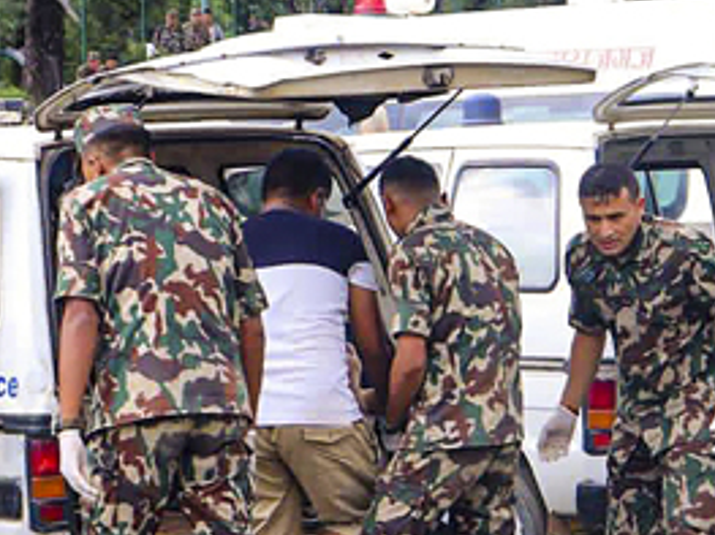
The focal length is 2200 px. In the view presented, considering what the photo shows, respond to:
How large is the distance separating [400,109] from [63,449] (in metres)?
5.37

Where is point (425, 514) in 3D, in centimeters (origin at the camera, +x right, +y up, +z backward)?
(21, -77, -689)

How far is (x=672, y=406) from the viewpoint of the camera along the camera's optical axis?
715 centimetres

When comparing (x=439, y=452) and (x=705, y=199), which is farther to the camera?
(x=705, y=199)

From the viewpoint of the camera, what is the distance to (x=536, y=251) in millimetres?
8907

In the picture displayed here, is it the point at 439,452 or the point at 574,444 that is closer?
the point at 439,452

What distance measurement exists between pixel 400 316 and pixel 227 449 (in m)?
0.84

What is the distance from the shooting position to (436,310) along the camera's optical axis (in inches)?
273

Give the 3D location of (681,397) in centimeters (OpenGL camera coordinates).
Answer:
(105, -43, -714)

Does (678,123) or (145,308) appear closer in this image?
(145,308)

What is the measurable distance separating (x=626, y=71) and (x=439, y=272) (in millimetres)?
6665

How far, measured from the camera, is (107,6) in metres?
30.5

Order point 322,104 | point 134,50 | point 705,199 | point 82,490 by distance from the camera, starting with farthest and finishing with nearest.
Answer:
point 134,50 > point 705,199 > point 322,104 > point 82,490

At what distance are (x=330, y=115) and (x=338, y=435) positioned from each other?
133cm

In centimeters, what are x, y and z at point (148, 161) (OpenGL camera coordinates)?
(-62, 31, -654)

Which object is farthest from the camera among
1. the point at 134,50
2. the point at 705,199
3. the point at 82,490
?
the point at 134,50

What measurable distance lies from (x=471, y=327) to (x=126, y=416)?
1261 millimetres

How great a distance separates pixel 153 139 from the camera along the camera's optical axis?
24.5 feet

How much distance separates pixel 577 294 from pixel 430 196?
614mm

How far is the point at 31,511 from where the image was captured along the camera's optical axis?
6.70 metres

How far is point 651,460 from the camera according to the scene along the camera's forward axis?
7.18 m

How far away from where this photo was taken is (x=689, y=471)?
712cm

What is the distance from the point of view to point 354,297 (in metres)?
7.11
